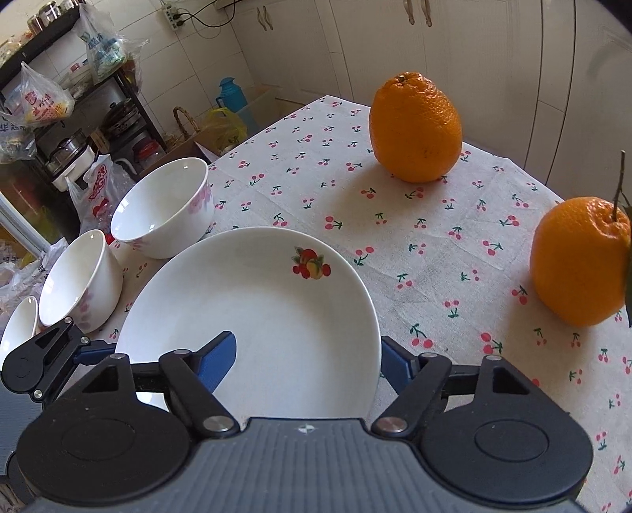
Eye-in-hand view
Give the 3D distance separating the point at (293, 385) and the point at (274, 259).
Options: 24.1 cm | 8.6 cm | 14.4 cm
8.6 cm
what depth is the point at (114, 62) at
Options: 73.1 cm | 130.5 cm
73.1 cm
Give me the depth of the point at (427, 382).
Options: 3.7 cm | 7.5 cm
7.5 cm
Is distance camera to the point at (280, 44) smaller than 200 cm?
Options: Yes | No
Yes
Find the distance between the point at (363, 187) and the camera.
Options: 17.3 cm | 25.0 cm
25.0 cm
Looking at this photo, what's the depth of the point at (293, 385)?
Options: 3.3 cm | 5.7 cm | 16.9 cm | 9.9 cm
16.9 cm
